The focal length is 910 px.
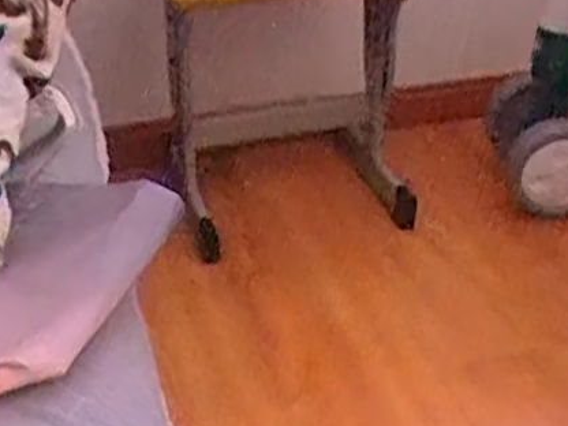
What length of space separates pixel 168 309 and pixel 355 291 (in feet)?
0.812

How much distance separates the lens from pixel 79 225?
0.627 meters

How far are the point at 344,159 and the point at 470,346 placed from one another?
384 mm

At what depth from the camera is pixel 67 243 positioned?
0.612 m

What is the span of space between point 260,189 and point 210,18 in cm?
29.1

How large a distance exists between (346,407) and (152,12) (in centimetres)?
64.4

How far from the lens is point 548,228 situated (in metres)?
1.360

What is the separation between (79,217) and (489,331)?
2.346 ft

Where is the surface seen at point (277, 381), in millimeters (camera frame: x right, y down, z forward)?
(-7, 202, 1093)

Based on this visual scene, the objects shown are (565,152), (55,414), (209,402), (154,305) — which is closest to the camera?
(55,414)

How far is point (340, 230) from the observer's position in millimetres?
1355

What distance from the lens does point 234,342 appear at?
45.52 inches

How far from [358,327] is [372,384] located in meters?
0.079

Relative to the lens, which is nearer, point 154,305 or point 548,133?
point 154,305

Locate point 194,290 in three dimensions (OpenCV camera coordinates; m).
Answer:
(-0.124, 0.107, 1.263)

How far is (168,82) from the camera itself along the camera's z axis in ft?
4.523

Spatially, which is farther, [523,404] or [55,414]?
[523,404]

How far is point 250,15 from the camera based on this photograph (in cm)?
137.6

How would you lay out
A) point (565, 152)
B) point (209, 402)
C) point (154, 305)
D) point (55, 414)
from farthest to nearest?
point (565, 152), point (154, 305), point (209, 402), point (55, 414)

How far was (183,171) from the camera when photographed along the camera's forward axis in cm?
148.4

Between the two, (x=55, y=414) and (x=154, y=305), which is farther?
(x=154, y=305)

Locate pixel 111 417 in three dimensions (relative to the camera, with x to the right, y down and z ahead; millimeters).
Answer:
(-96, 114, 506)

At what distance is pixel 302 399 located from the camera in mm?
1078
